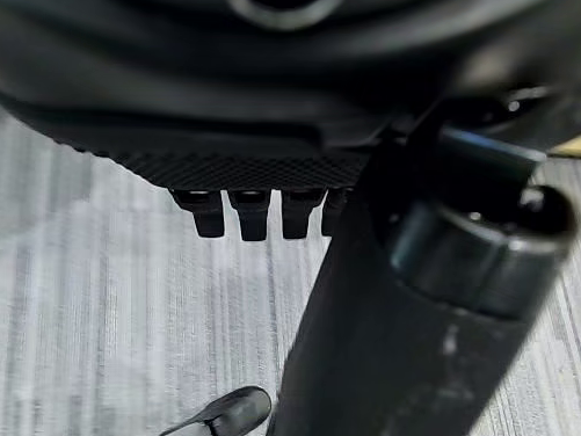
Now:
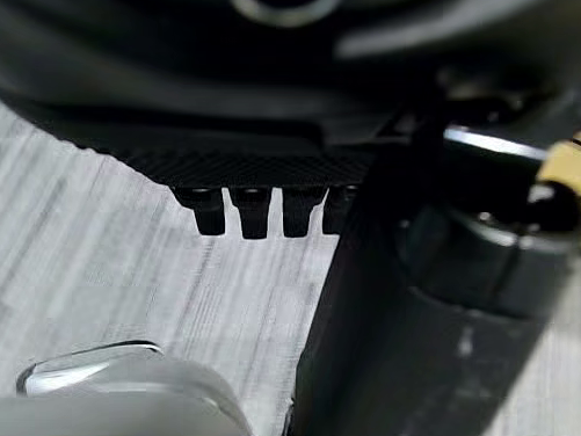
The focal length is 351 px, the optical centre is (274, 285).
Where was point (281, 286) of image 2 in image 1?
hidden
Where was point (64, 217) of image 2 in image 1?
[104, 293]
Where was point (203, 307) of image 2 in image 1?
[278, 339]
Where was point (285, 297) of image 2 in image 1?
hidden
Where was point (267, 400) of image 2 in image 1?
hidden
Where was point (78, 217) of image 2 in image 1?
[119, 288]
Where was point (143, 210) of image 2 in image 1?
[182, 260]
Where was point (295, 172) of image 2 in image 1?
on the gripper
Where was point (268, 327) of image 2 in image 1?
hidden
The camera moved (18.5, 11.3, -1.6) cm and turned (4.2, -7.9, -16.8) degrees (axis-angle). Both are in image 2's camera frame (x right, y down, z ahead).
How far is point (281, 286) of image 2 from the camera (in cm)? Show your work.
In image 1: hidden, so can't triangulate
Depth ≈ 66.5 cm
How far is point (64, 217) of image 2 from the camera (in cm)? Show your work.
In image 1: (104, 293)
Lens distortion: small
Corrected for the turn = (104, 293) rotated by (-4.2, 7.9, 16.8) degrees = (161, 277)
Parallax in x = 161 - 64 = 97 px
Pixels from centre = 161 - 274 = -113 px
Depth = (focal length · move right - pixels from centre · move ahead) / parallax = (351 · 18.5 - (-113) · (-1.6)) / 97 = (6493.5 - 180.8) / 97 = 6312.7 / 97 = 65.1 cm
